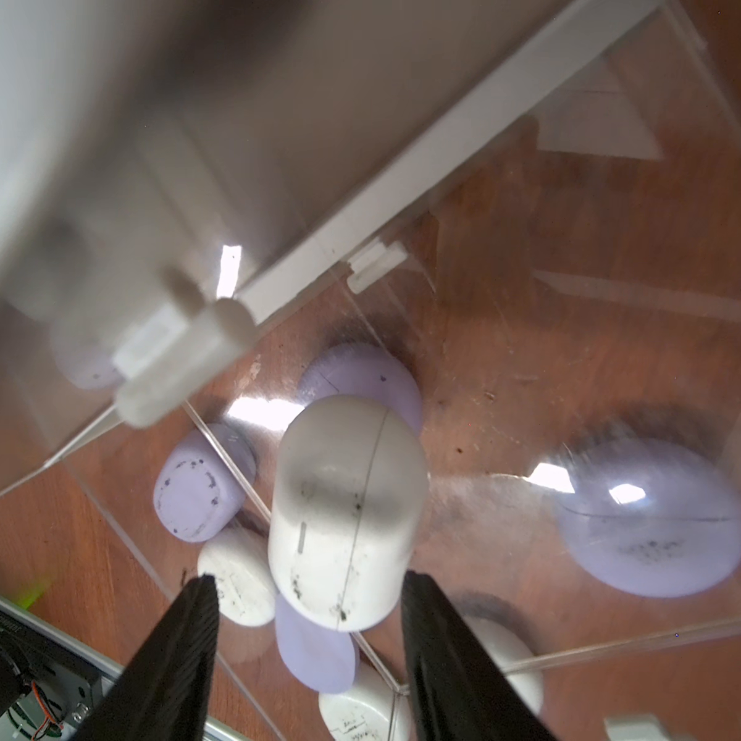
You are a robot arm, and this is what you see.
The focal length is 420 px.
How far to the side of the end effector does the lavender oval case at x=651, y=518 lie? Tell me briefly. 10.2cm to the right or so.
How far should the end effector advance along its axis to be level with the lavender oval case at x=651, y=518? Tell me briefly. That'd be 3.2cm.
